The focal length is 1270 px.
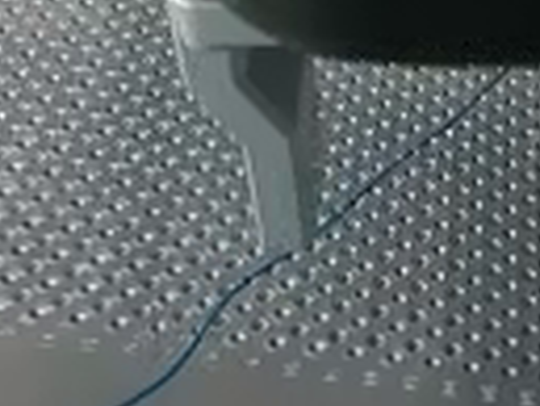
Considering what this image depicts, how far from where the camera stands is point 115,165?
73.6 cm

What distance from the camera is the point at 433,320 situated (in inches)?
26.17

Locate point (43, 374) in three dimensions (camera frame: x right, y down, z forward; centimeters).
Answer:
(-10.6, 8.2, 62.9)

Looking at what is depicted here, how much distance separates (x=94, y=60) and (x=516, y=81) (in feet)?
0.878

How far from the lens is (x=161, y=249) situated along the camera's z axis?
0.692 metres

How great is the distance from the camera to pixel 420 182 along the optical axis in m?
0.740

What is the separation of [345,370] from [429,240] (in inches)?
4.17

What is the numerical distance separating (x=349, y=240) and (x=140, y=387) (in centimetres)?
14.7

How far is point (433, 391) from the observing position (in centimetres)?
63.2

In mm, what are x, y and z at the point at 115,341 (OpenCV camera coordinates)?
(-76, 68, 647)

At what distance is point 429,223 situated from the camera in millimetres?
716

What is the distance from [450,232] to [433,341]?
3.21 inches

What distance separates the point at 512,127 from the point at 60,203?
27.6 cm

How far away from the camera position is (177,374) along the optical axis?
63.3 cm

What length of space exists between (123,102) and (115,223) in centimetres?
10.2

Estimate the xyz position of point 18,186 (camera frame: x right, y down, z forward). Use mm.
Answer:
(-136, -9, 721)

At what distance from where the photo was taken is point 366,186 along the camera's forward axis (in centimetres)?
73.6

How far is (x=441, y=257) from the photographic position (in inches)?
27.50
